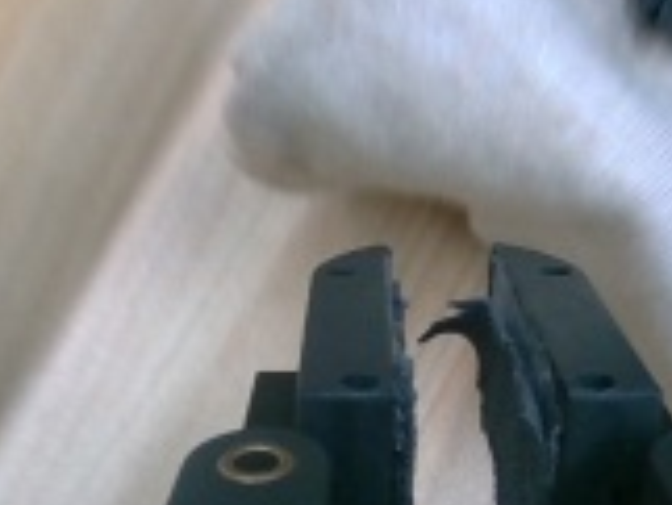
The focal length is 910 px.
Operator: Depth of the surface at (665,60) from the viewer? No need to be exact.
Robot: It's roughly 144 mm from the lens.
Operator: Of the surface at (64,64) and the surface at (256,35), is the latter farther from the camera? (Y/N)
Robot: N
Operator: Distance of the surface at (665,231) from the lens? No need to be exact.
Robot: About 116 mm from the camera.
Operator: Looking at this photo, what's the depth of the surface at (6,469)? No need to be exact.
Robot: I'd say 131 mm.
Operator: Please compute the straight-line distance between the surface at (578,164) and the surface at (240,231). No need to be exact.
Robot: That's roughly 57 mm.
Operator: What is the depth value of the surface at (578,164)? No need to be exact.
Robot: 116 mm, roughly.
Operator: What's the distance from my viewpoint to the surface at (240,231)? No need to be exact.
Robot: The surface at (240,231) sits about 148 mm away.
